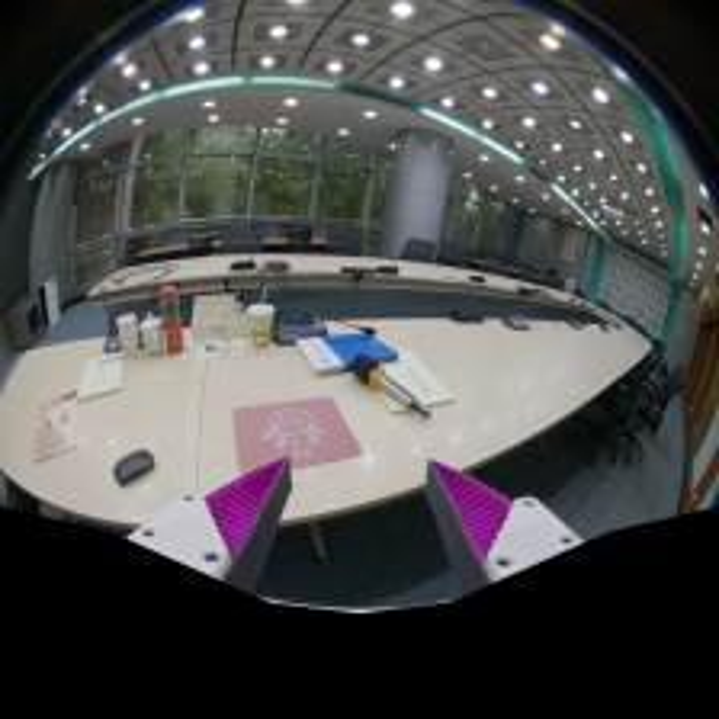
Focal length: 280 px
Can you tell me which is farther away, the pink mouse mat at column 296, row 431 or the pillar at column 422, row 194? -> the pillar
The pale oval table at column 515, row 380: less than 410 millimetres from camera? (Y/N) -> N
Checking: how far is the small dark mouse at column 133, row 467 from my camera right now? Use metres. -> about 0.379 metres
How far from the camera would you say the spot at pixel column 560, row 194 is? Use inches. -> about 178.0 inches
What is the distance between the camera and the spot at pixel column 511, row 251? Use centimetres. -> about 847.2 centimetres
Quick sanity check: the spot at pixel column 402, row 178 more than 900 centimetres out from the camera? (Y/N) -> N
